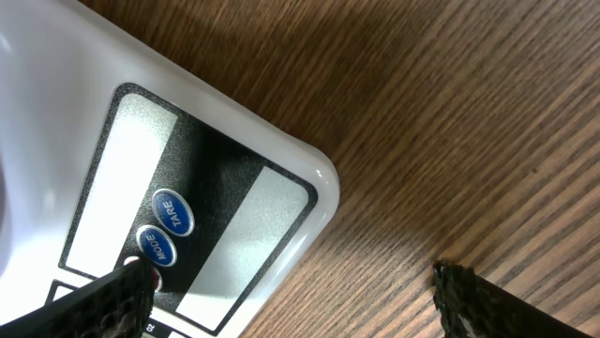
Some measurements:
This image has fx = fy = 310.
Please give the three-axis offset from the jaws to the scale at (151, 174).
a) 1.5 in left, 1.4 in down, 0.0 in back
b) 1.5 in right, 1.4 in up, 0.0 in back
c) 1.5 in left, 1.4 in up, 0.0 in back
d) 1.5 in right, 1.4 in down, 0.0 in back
c)
